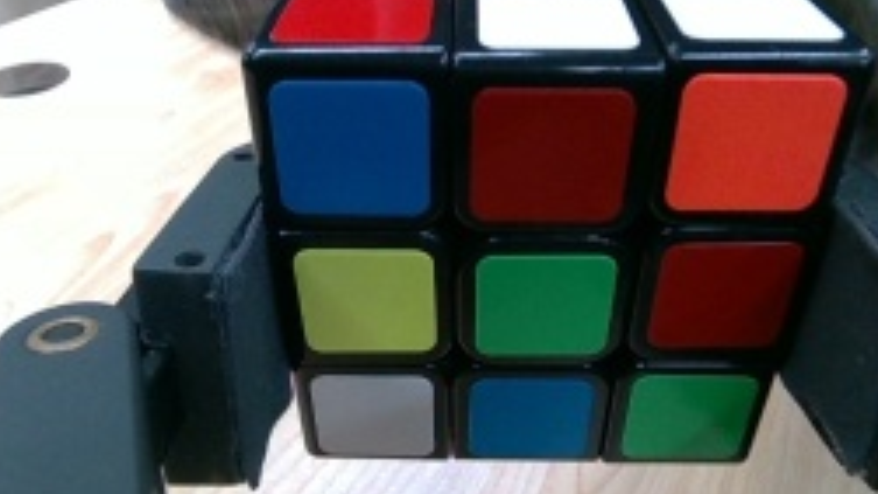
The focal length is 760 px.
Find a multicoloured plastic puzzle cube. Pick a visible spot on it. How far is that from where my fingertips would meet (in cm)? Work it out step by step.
Where the fingertips would meet: at (515, 218), depth ~ 11.2 cm
Multicoloured plastic puzzle cube: at (557, 85), depth ~ 7.2 cm
Forward = object depth - fingertip depth = 7.2 - 11.2 = -4.0 cm
Right of the fingertips ~ 0.0 cm
Down from the fingertips ~ -1.5 cm
Total distance = sqrt(forward**2 + right**2 + down**2) = sqrt((-4.0)**2 + 0.0**2 + (-1.5)**2) = 4.3 cm
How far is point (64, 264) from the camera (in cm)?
30.8
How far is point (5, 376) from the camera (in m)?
0.064
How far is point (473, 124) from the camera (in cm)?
7.5
